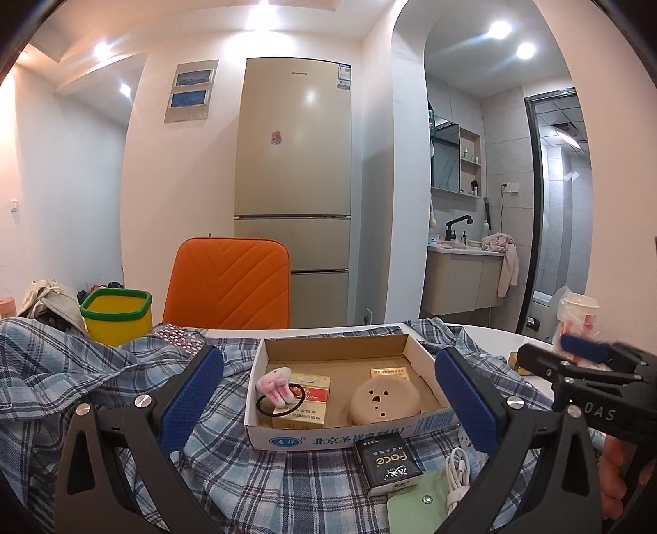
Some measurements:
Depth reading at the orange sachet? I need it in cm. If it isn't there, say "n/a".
n/a
Which is more close to camera, the spot at (282, 392) or the black pack? If it isn't there, say "n/a".
The nearer one is the black pack.
Estimate depth: the open cardboard box. I need it in cm. If it isn't there, say "n/a".
I'd say 36.9 centimetres.
Could you tell me how far apart the spot at (516, 423) and the yellow tub seen at (117, 316) really are? I need it in cm. If it isn't there, say "n/a".
Approximately 45.7 centimetres.
